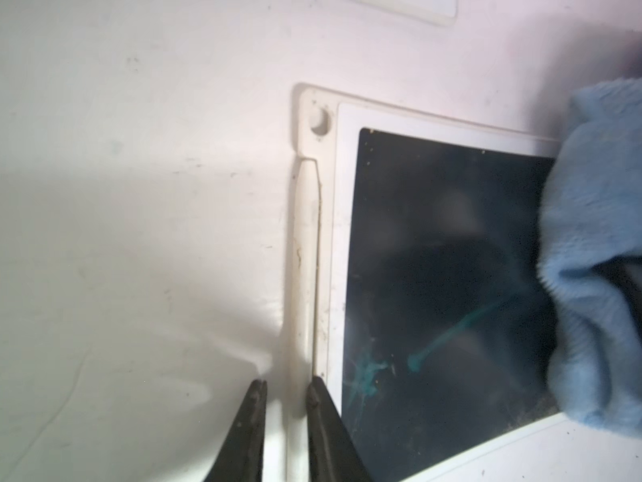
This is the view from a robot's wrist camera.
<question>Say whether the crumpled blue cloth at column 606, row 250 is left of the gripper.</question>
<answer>no</answer>
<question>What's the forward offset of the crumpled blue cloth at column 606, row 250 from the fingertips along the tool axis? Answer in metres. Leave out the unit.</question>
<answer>0.037</answer>
